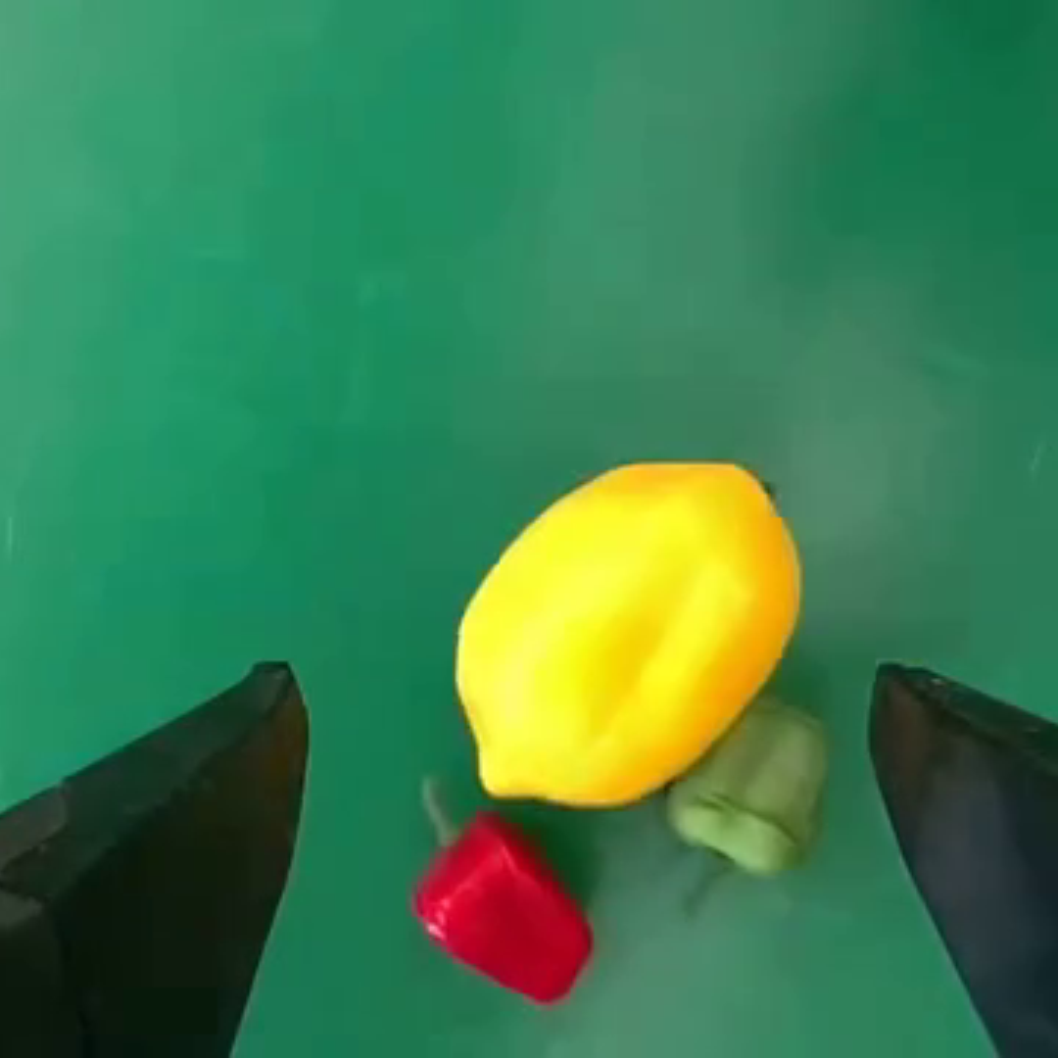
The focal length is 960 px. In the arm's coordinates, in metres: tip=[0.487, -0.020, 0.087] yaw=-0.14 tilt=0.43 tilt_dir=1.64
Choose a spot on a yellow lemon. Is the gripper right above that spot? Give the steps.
Yellow lemon: pixel (624, 630)
Where the gripper would land: (597, 686)
Error right in the picture: about 0.004 m
Error up in the picture: about 0.008 m
Picture right, in the arm's axes = (cos(yaw), sin(yaw)) = (cos(-0.14), sin(-0.14)) = (0.990, -0.140)
Picture up, in the arm's axes = (-sin(yaw), cos(yaw)) = (0.140, 0.990)
Move = error right * picture right + error up * picture up = 0.004 * (0.990, -0.140) + 0.008 * (0.140, 0.990) = (0.005, 0.007) m
Target = tip + move = (0.487, -0.020) + (0.005, 0.007) = (0.492, -0.013) m
Length of the move = sqrt(0.005^2 + 0.007^2) = 0.009 m
Lined up (within 0.02 m)? 0.009 < 0.02, so yes
